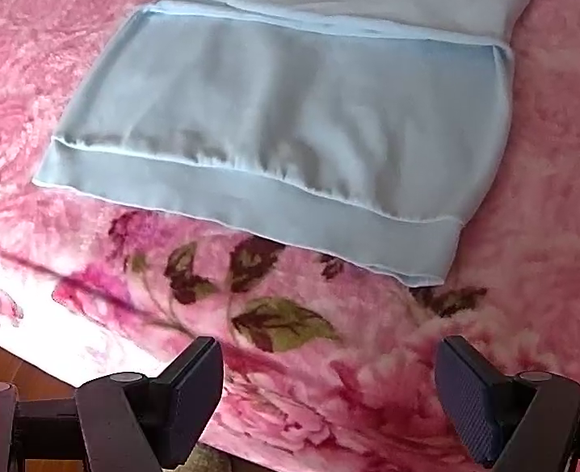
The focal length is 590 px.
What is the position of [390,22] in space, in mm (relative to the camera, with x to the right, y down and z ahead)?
(110, -235, 627)

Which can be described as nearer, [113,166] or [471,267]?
[471,267]

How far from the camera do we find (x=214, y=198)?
53.9cm

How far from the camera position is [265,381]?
46.8cm

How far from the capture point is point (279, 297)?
1.584 ft

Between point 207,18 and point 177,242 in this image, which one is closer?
point 177,242

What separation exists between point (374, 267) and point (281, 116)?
18.7cm

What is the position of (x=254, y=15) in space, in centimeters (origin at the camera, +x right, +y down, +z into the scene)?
(-4.4, -25.9, 67.6)

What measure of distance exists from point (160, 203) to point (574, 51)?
0.47 metres

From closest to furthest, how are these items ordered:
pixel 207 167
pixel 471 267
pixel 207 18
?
1. pixel 471 267
2. pixel 207 167
3. pixel 207 18

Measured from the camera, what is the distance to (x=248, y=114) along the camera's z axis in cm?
58.2

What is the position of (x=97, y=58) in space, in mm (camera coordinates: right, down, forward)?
(-234, -210, 675)

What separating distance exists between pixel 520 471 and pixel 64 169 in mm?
589

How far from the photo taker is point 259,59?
630 millimetres

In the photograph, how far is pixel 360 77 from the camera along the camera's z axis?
0.60 m

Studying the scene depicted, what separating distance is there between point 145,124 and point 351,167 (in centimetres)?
22.2

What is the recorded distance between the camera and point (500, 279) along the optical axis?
0.46 m

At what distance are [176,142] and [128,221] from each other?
0.305ft

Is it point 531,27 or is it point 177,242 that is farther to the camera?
point 531,27

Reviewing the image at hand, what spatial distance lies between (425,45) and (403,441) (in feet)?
1.33

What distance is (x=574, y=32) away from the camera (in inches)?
23.93

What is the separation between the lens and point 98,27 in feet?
2.38

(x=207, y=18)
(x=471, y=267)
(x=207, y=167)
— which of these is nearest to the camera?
(x=471, y=267)
